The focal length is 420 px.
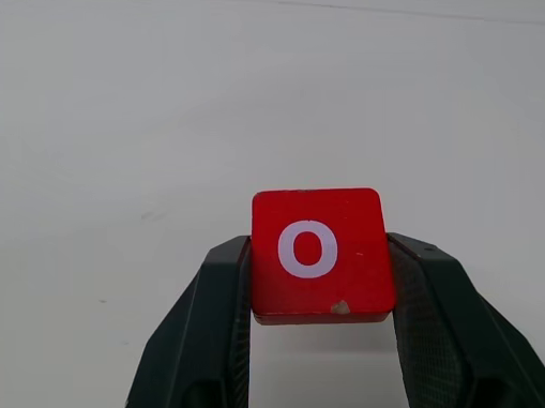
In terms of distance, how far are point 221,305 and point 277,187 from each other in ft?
0.336

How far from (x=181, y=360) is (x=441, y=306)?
0.041 metres

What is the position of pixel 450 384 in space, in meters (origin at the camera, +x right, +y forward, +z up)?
(0.027, 0.063, -0.027)

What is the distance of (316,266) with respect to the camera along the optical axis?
0.296 ft

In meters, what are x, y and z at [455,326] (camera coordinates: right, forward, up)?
(0.028, 0.064, -0.019)

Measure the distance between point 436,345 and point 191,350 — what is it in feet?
0.127

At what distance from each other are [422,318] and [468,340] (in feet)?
0.037

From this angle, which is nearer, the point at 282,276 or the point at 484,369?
the point at 484,369

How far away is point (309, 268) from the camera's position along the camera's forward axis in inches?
3.55

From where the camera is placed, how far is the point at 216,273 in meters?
0.077

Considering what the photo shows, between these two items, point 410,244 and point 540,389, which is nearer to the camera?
point 540,389

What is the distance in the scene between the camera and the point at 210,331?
0.065 metres

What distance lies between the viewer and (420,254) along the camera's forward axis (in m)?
0.080

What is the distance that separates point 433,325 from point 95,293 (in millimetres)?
115

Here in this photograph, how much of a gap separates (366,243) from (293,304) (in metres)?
0.021

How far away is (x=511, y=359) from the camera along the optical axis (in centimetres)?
6.0

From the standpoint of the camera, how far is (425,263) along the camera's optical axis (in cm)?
7.6

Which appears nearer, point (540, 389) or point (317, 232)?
point (540, 389)

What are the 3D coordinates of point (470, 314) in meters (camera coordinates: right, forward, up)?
(0.031, 0.066, -0.017)

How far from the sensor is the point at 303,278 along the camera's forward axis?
0.089 meters

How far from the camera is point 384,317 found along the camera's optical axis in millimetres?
91
